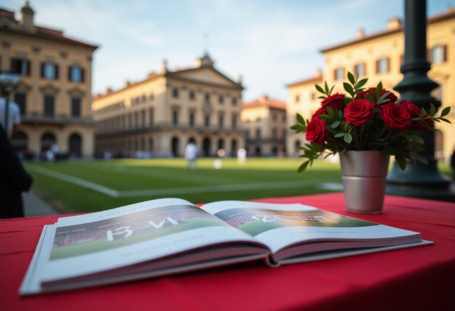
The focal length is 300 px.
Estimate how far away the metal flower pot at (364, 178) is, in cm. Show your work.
Edges: (365, 150), (365, 213)
Actual span ≈ 32.0 cm
Span in pixels = 213 − 150 = 63 px
Depth = focal length × actual span ÷ span in pixels = 300 × 32.0 ÷ 63 = 152.4 cm
